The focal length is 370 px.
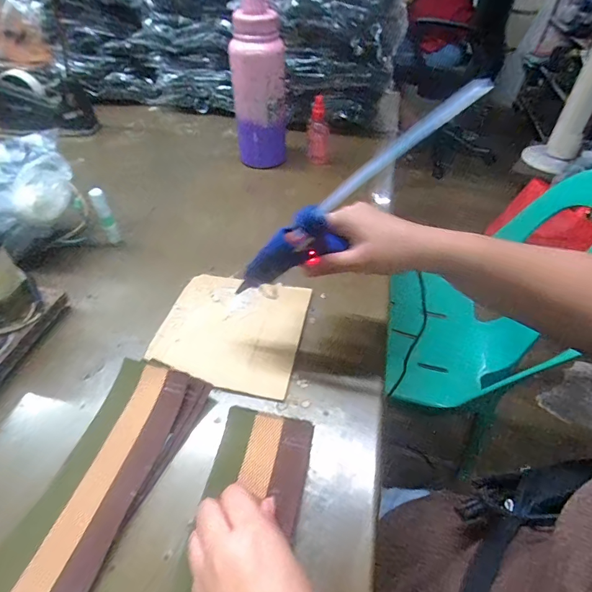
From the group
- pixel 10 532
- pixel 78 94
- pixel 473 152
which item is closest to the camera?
pixel 10 532

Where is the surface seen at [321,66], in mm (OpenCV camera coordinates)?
(48, -438, 708)

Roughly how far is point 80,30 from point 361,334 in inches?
36.69

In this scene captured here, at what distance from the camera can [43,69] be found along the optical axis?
82.6 cm

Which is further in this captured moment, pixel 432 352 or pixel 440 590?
pixel 432 352

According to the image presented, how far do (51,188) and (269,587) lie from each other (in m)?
0.481

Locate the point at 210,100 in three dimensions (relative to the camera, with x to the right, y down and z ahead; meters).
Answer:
(-0.199, -0.455, 0.867)

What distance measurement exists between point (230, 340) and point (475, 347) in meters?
0.559

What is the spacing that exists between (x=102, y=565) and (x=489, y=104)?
9.538 feet

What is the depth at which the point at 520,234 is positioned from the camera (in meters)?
0.817

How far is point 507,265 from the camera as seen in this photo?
0.332 metres

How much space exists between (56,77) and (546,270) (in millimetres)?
1015

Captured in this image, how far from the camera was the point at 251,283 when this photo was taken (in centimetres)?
36.9

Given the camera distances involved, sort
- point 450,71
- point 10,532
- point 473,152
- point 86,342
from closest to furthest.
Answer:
1. point 10,532
2. point 86,342
3. point 450,71
4. point 473,152

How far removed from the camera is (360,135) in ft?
2.740

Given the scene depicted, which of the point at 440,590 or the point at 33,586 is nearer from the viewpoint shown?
the point at 33,586

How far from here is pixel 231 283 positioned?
478mm

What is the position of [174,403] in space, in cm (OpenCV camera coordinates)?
(-11.5, 10.2, 35.2)

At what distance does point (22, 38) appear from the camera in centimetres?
84.4

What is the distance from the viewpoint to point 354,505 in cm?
31.7

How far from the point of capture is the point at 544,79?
2.110 m

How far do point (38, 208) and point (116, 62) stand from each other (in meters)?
0.615
